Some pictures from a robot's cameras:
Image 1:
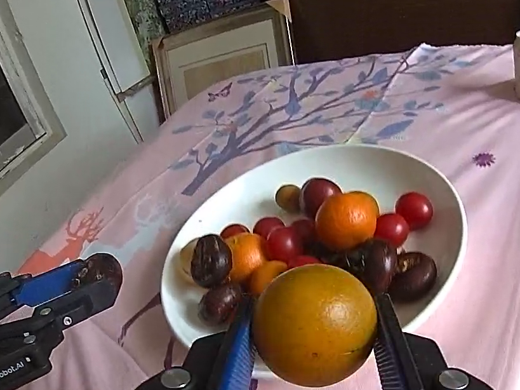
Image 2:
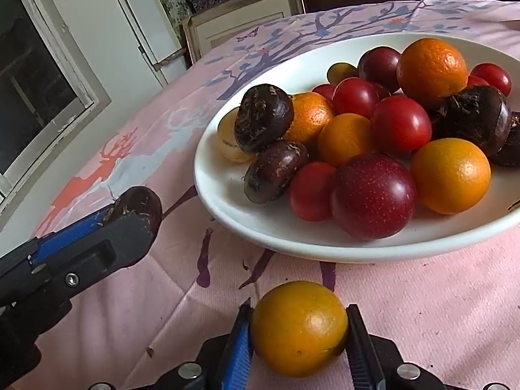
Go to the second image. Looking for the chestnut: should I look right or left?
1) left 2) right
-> 1)
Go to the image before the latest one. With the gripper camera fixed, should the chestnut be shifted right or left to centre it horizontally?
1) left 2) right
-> 1)
